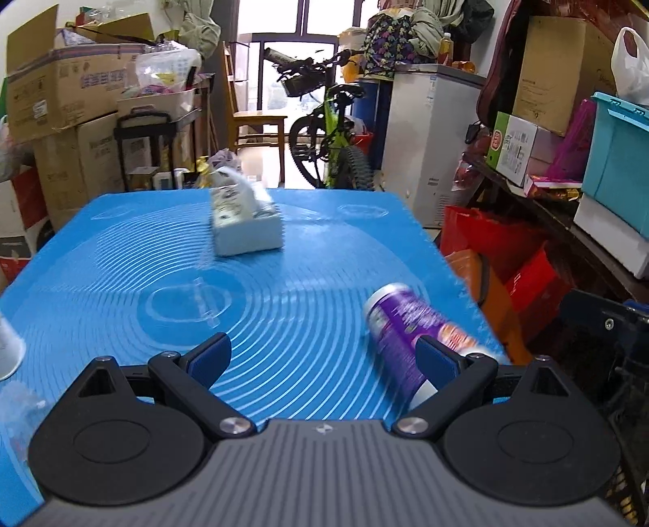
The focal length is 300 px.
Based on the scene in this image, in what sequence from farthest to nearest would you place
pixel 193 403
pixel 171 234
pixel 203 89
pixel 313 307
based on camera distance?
pixel 203 89 > pixel 171 234 > pixel 313 307 > pixel 193 403

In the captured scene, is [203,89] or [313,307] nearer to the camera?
[313,307]

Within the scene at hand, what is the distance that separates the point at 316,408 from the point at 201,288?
0.622ft

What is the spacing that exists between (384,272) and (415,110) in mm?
1220

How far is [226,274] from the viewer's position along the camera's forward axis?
1.132 ft

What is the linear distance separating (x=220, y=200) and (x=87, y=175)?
1.920 feet

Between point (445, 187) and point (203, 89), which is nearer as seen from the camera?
point (445, 187)

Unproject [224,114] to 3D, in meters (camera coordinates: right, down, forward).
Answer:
(-0.631, -0.952, 1.666)

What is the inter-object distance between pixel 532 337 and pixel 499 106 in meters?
0.826

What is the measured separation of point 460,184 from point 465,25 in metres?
1.087

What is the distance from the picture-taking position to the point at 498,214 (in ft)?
3.334

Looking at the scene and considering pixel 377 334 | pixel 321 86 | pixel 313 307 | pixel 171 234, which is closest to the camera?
pixel 377 334

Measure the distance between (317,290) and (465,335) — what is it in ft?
0.582

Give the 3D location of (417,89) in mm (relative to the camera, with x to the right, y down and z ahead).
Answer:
(439, -840, 1228)

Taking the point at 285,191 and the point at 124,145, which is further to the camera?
the point at 124,145

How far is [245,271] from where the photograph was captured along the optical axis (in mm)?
354

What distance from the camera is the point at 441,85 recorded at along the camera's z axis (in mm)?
1039

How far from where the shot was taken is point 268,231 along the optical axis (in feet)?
1.239

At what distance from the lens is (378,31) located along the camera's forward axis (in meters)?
1.455

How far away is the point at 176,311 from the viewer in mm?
286

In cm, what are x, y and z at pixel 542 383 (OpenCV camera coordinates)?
(7.0, 3.8, 7.4)

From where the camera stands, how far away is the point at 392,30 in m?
1.404

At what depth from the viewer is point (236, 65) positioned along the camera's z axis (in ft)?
5.962
